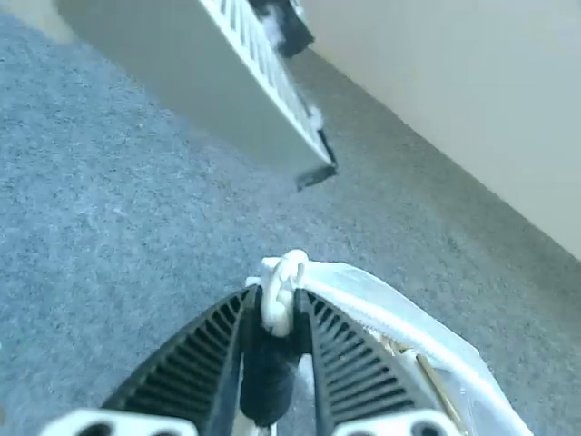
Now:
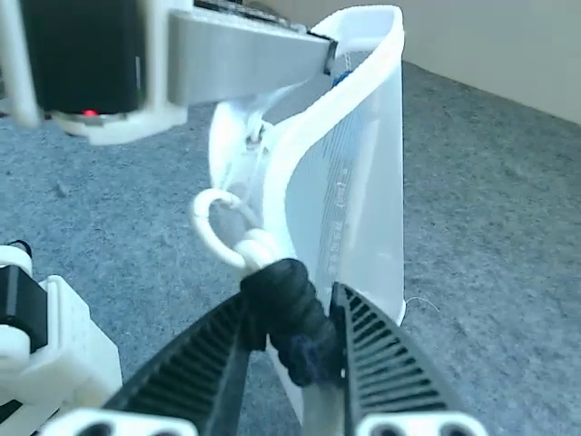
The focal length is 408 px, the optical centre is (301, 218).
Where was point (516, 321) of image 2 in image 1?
hidden
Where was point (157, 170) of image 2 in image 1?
[99, 138]
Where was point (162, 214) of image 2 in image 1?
[92, 189]
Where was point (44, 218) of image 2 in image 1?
out of view
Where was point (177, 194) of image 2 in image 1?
[116, 172]
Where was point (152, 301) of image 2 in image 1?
[53, 288]
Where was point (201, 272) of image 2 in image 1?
[120, 268]
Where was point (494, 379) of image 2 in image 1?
out of view
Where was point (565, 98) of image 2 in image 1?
[513, 186]
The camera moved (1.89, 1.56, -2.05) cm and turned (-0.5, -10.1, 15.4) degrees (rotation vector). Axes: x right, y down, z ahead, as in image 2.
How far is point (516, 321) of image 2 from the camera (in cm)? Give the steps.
In image 1: hidden, so can't triangulate
Depth ≈ 29.8 cm
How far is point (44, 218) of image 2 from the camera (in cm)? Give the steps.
In image 1: out of view, so can't triangulate
Depth ≈ 38.0 cm
